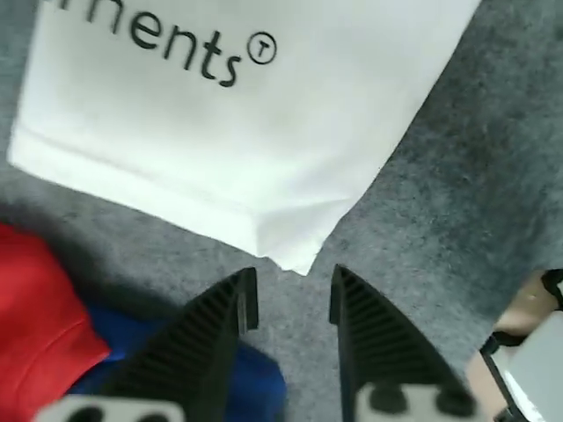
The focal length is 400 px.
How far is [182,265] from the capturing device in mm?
207

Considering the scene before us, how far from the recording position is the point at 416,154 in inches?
7.36

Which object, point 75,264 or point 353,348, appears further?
point 75,264

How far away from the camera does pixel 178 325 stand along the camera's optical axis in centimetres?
10.1

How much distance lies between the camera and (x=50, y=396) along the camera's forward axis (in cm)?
15.9

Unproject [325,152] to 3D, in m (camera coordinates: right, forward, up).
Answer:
(0.021, 0.184, 0.028)

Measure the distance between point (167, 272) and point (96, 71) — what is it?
102 mm

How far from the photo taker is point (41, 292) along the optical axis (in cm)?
16.6

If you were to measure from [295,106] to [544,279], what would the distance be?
169mm

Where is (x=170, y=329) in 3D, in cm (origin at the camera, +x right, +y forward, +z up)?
(-2.7, 9.9, -2.9)

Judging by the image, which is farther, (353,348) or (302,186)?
(302,186)

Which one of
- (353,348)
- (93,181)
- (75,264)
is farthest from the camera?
(75,264)

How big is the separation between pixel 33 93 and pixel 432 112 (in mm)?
171

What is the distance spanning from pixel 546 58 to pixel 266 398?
0.209 metres

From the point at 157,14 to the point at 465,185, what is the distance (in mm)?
158

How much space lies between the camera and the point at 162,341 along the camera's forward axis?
0.311ft

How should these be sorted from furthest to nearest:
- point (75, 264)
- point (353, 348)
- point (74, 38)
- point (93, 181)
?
point (75, 264) → point (93, 181) → point (74, 38) → point (353, 348)

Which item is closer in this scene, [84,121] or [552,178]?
[84,121]

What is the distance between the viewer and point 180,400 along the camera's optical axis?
0.080 meters

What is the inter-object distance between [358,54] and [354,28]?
1.0cm

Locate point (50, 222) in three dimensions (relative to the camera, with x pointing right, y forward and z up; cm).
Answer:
(-11.2, 19.5, -0.5)

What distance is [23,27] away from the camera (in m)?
0.158

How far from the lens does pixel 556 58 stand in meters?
0.171
